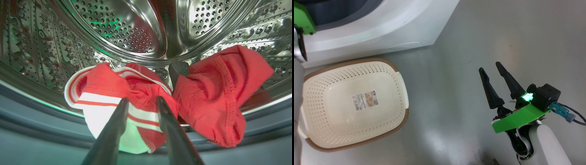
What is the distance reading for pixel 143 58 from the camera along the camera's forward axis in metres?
0.349
